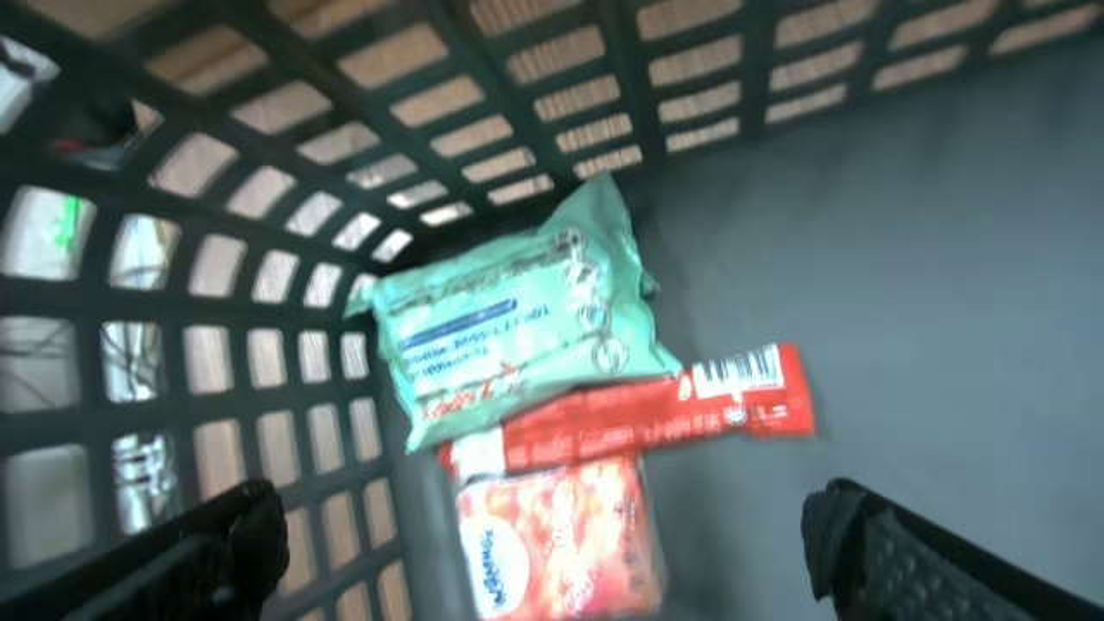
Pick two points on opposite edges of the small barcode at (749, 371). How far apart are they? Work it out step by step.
Actual size: about 3.3 cm
Endpoints: (694, 382), (780, 365)
Size in the image = sqrt((780 - 694)^2 + (382 - 365)^2) = 88 px
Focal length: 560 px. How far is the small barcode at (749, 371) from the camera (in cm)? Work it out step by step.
Distance from the camera = focal length * actual size / size in the image = 560 * 3.3 / 88 = 21.0 cm
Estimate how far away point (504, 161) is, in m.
0.200
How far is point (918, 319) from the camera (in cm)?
20.8
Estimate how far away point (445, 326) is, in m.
0.217
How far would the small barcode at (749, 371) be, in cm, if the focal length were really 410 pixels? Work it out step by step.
Distance from the camera = focal length * actual size / size in the image = 410 * 3.3 / 88 = 15.4 cm
